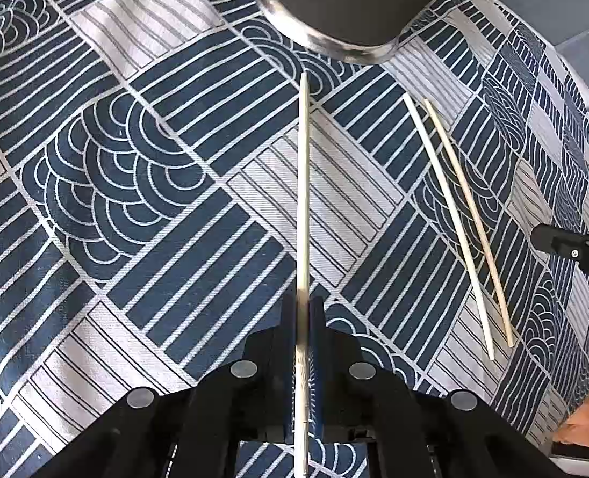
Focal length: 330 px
(1) Let me know the depth of the bench at 112,207. Answer in cm. No need to be exact. Number only.
Solution: 13
(2) Say the depth of the surface at 22,261. Answer in cm. No need to be exact. Number only.
Solution: 11
(3) Depth to the surface at 562,378, please. Answer in cm. No need to be exact. Number only.
Solution: 23
(4) For the surface at 525,36 and the surface at 364,324, how much farther from the camera is the first (cm)? No need to be exact. Number only.
Solution: 20
(5) Which is further off, the surface at 117,176 or the surface at 46,313?
Solution: surface at 117,176
(6) Could you work out the distance between the bench at 112,207 and the surface at 46,313 (cm)? No need to be exact. Number only.
Solution: 6
(7) what depth is the surface at 148,225 at
Answer in cm. No need to be exact. Number only.
Solution: 13
(8) The surface at 148,225 from the surface at 22,261, distance (cm)? No need to be exact. Number only.
Solution: 6
